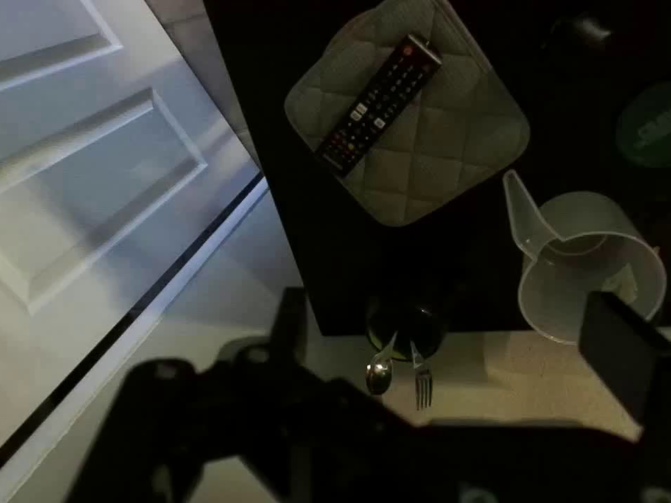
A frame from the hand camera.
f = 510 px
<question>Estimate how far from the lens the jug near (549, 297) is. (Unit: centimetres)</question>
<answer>55.3 cm.</answer>
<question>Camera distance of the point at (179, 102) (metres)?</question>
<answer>1.315 m.</answer>
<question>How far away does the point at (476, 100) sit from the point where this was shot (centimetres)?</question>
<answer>51.0 cm.</answer>
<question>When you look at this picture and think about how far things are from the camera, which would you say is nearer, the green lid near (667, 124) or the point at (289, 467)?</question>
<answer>The point at (289, 467).</answer>
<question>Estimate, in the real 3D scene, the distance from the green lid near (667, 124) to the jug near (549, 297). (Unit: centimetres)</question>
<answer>20.4 cm.</answer>
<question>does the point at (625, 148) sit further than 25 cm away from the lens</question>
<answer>Yes.</answer>
